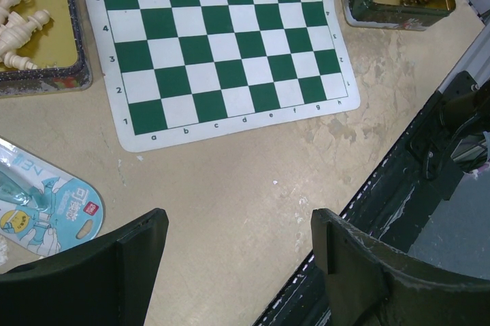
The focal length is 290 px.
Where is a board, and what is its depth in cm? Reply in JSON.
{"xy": [222, 67], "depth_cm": 37.3}
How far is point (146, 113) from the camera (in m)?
0.336
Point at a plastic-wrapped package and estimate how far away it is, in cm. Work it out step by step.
Pixel: (30, 200)
Opposite edges: (2, 235), (42, 160)
Size in pixels = sqrt((42 - 2)**2 + (235 - 160)**2) = 85 px
True size ~ 7.9 cm
Distance from the camera = focal length * true size / size in pixels = 290 * 7.9 / 85 = 27.0 cm
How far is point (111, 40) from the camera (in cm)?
33.4
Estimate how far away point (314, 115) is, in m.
0.407
